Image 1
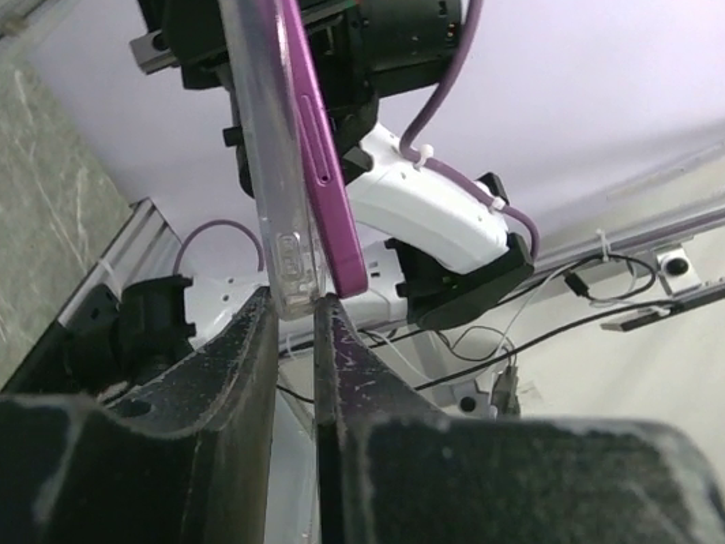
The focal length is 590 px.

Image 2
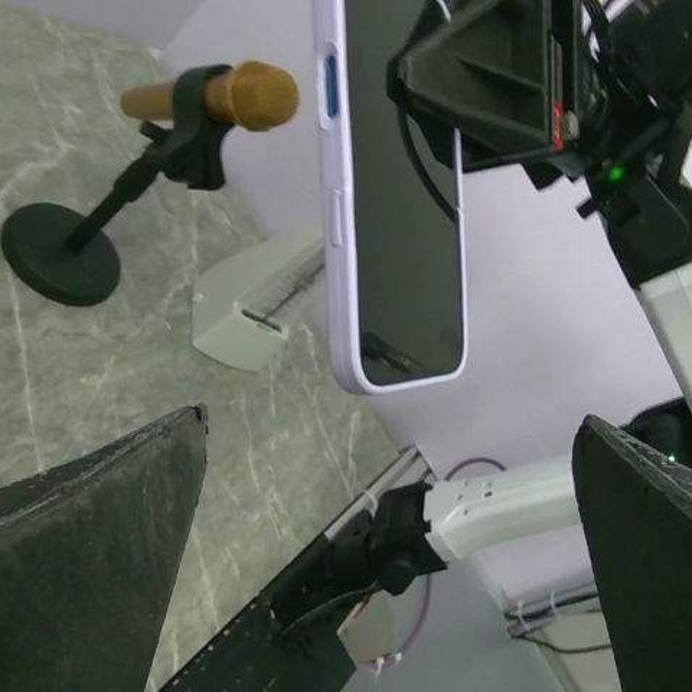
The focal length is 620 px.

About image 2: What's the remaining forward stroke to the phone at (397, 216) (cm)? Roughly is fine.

Something like 9cm.

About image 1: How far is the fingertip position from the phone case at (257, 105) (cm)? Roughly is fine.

That's about 5cm.

